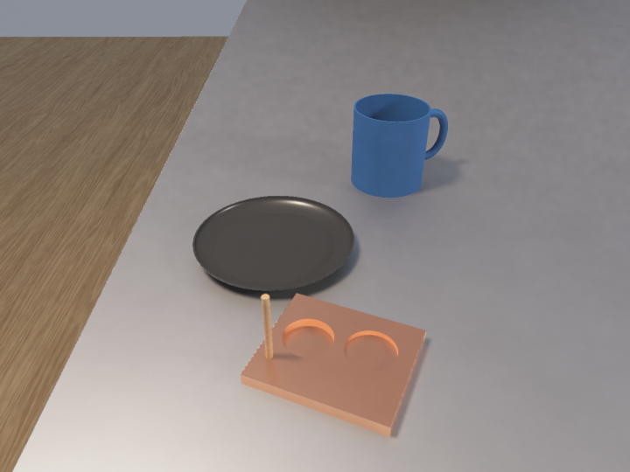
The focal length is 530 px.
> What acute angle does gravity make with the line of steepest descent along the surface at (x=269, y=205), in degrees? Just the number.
66
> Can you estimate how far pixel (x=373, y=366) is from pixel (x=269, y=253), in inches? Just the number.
6.6
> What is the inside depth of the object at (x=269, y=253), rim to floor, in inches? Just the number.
0.4
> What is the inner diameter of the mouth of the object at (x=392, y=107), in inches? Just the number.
3.2
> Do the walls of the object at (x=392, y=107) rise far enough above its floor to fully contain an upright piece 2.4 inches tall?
Yes
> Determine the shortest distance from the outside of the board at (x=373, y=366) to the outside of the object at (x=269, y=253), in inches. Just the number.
0.2
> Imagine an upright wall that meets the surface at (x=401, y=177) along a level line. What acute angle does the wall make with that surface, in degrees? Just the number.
0
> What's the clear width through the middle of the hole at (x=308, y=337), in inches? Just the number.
1.6
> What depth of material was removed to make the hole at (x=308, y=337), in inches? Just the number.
0.3
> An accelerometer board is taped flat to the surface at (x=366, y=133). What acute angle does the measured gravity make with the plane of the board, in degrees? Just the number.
0
